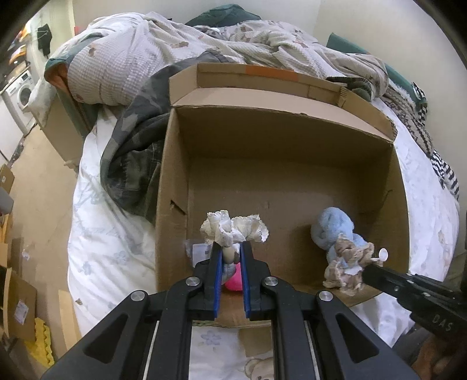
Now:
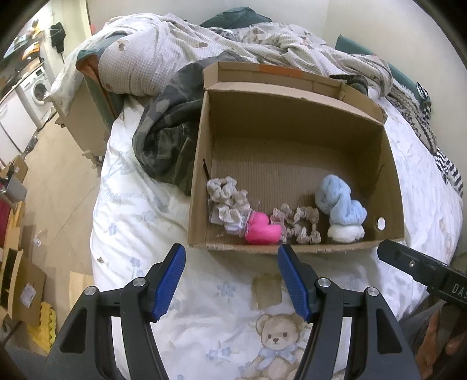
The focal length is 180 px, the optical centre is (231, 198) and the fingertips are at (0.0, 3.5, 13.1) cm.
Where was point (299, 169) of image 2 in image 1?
[294, 196]
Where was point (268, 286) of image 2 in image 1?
[256, 334]
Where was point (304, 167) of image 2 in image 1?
[299, 194]
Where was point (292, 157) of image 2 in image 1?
[285, 182]
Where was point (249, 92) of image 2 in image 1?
[229, 107]
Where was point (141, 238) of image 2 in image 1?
[116, 283]
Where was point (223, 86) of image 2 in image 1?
[198, 97]
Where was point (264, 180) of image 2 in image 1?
[251, 213]
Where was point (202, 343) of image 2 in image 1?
out of view
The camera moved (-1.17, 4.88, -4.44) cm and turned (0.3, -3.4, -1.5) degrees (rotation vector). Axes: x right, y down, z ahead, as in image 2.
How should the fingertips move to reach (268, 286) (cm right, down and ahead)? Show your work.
In image 1: (256, 334)
Lens distortion: too large to triangulate
Estimated depth ≈ 20.8 cm
Right of the camera ≈ 4.7 cm
Down from the camera ≈ 11.3 cm
From the fingertips = (right, down, depth) − fingertips = (4.7, 11.3, 20.8) − (0.0, 3.5, 13.1) = (4.7, 7.8, 7.7) cm
Between the fingers? no
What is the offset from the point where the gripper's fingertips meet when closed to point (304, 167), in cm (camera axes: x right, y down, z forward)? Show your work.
In image 1: (299, 194)
Lens distortion: small
With the camera's turn undone = (299, 194) rotated by (-0.3, 3.4, 1.5) degrees = (312, 197)
Shift in y = 197 − 167 = 30 px
Pixels from centre = 197 − 198 = -1 px
Depth = (focal length × move down − pixels from centre × move ahead) / shift = (180 × 4.88 − (-1) × (-4.44)) / 30 = (878.4 − 4.44) / 30 = 873.96 / 30 = 29.1 cm
Right of the camera ≈ 12.7 cm
Down from the camera ≈ -5.4 cm
From the fingertips = (right, down, depth) − fingertips = (12.7, -5.4, 29.1) − (0.0, 3.5, 13.1) = (12.7, -8.9, 16.0) cm
Between the fingers? no
